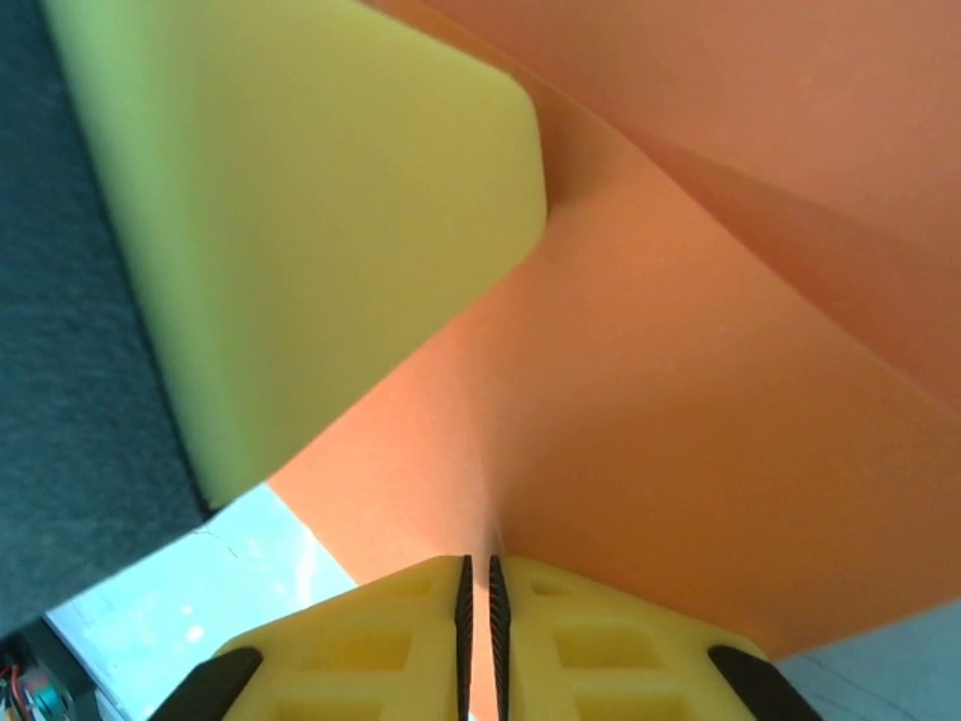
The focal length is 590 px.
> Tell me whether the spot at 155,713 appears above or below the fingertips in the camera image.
below
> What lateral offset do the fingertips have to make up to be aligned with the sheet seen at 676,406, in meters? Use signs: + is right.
0.022
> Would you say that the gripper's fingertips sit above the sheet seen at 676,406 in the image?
no
